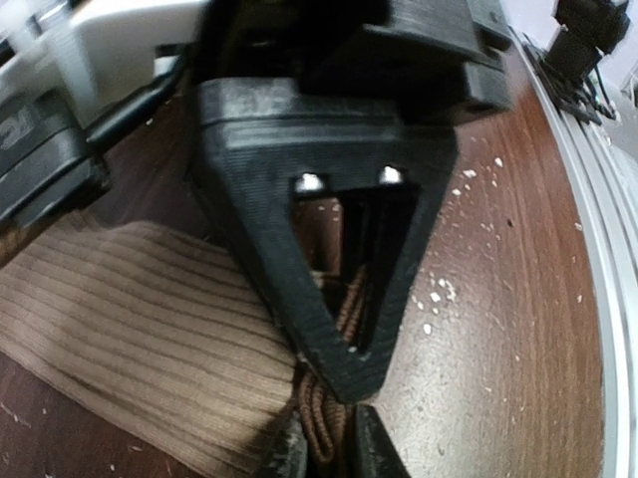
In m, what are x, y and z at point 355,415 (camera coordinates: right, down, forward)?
(0.007, 0.044, 0.081)

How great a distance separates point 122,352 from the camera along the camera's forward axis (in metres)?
0.097

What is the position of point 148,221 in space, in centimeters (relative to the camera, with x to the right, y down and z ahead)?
(-7.8, -1.2, 13.0)

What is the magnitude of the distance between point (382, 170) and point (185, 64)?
55 mm

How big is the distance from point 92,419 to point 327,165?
4.42 inches

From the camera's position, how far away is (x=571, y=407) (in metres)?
0.111

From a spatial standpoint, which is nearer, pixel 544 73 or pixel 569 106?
pixel 569 106

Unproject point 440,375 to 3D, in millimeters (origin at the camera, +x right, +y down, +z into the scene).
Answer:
(42, 48, 115)

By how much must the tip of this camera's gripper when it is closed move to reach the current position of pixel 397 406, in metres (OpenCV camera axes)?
(0.023, 0.003, 0.013)

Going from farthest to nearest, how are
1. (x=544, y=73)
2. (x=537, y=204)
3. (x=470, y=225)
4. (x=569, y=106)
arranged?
(x=544, y=73) → (x=569, y=106) → (x=537, y=204) → (x=470, y=225)

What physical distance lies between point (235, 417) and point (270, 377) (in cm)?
1.7

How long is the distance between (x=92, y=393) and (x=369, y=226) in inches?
4.38

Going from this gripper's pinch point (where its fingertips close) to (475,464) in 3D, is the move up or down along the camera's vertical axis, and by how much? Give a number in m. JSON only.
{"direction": "down", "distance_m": 0.026}

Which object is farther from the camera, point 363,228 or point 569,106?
point 569,106

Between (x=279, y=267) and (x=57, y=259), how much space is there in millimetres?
112

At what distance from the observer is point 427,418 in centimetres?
10.5

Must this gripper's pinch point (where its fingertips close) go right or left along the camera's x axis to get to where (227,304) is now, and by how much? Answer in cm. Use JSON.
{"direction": "left", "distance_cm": 3.6}

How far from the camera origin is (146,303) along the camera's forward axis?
0.356 ft

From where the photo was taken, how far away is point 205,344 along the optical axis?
10.4 centimetres

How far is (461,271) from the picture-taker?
0.142 m

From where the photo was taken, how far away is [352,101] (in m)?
0.067

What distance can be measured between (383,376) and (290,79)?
8.3 centimetres

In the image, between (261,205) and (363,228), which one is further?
(363,228)

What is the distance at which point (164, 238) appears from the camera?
0.409 feet

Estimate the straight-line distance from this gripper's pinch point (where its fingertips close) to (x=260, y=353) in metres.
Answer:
0.031

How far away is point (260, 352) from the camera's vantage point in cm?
10.4

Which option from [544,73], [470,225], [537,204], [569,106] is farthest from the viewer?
[544,73]
